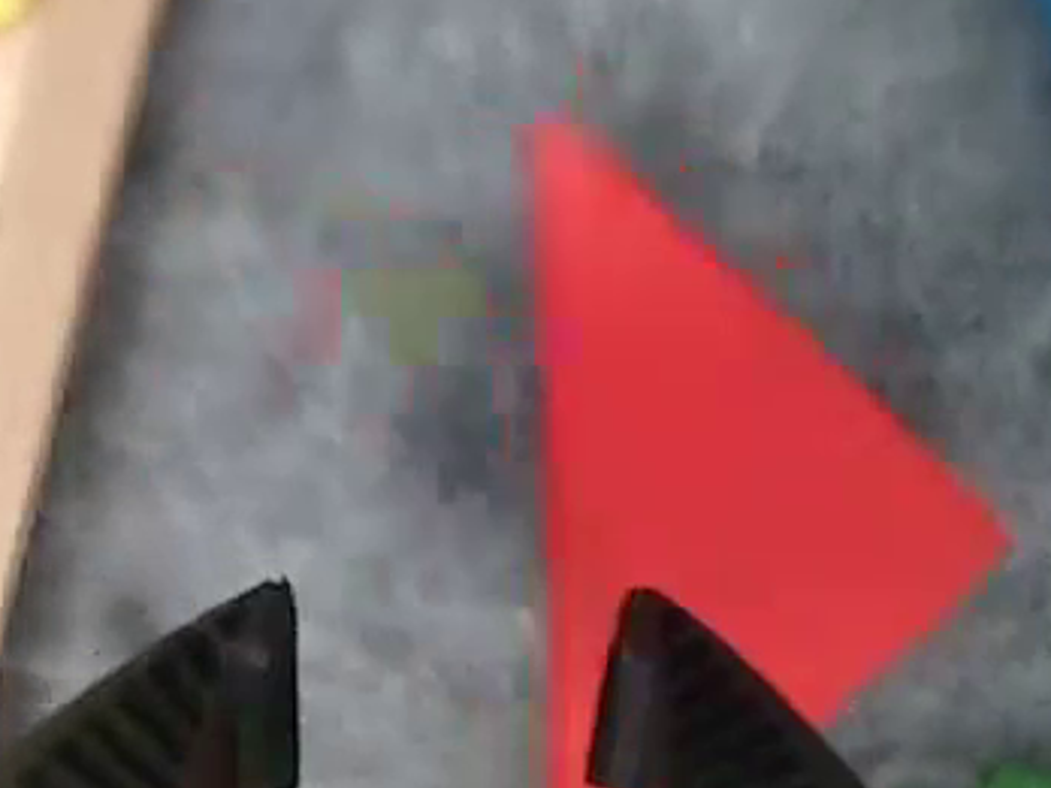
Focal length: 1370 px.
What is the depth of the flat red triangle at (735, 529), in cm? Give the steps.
Physical size: about 4.7 cm
Edges: (549, 534), (1001, 522)
Apparent size = sqrt((1001 - 549)^2 + (534 - 522)^2) = 452 px
Distance from the camera = focal length * physical size / apparent size = 1370 * 4.7 / 452 = 14.2 cm
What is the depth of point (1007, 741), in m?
0.154
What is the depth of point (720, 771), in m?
0.102
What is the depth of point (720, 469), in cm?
14.0
